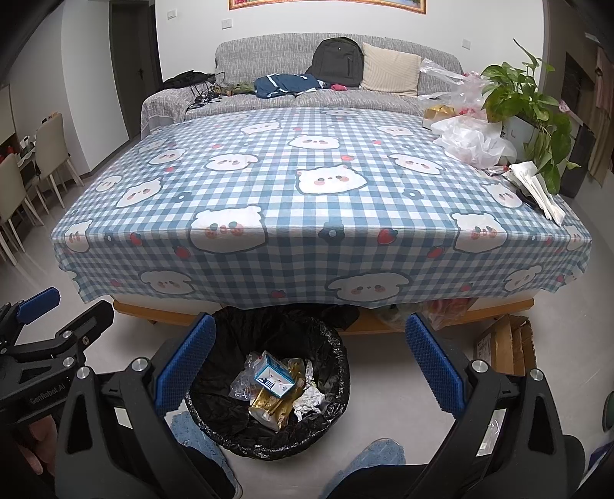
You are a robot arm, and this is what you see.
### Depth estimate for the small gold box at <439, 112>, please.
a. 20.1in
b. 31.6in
a.

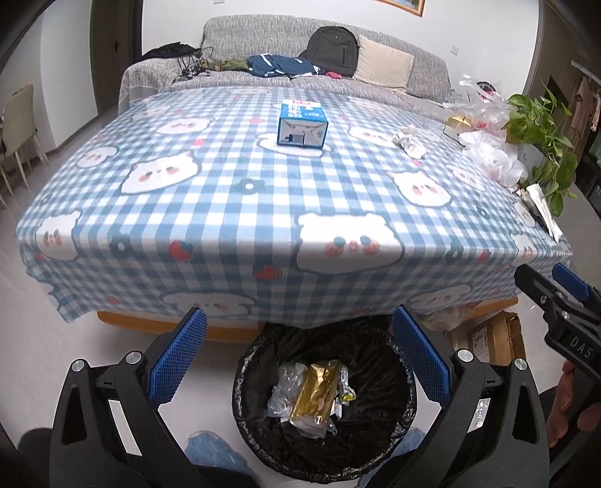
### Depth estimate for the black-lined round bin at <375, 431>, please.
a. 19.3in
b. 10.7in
b.

